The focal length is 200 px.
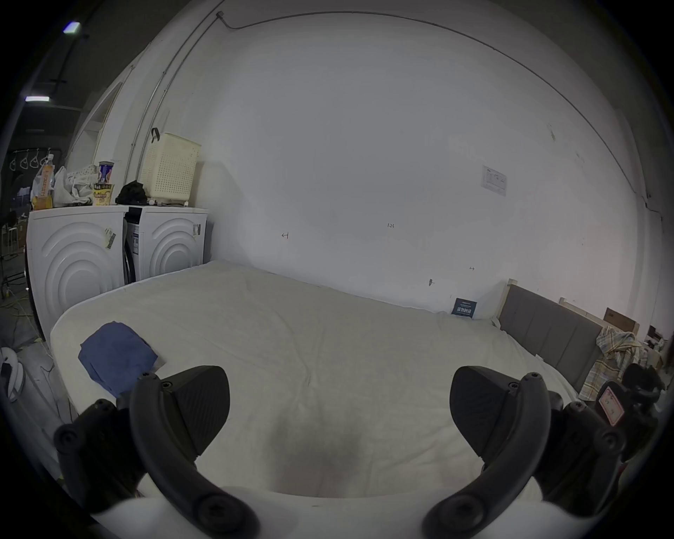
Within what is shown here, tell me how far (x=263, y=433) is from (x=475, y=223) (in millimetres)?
1455

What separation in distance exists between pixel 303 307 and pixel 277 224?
687mm

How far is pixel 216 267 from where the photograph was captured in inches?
41.39

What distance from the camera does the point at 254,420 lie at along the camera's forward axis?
29.3cm

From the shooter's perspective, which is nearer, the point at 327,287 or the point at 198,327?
the point at 198,327

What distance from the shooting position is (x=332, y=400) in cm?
39.6

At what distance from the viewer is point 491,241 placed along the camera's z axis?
3.556ft

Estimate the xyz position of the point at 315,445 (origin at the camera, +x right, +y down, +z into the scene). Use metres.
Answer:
(-0.040, 0.323, 0.274)

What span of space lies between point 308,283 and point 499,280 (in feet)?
4.43

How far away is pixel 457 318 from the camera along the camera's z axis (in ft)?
3.58

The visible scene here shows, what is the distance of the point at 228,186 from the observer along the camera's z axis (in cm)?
128.9

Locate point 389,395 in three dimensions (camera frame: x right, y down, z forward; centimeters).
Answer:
(13.4, 32.1, 43.5)

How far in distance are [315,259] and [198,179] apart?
1258mm

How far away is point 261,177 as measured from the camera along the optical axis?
4.073ft

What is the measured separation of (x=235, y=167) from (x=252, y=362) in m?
1.41

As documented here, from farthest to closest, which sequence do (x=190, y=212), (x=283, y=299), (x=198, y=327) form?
(x=190, y=212) > (x=283, y=299) > (x=198, y=327)

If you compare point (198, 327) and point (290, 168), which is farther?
point (290, 168)

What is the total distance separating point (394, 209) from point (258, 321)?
3.193 feet

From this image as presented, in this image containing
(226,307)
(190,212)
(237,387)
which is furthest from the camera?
(190,212)

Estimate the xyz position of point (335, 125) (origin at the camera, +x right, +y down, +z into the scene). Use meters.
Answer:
(-0.012, -0.966, 1.105)

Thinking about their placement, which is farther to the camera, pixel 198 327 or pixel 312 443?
pixel 198 327

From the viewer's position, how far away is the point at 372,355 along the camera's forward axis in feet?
1.96

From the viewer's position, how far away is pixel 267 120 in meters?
1.16
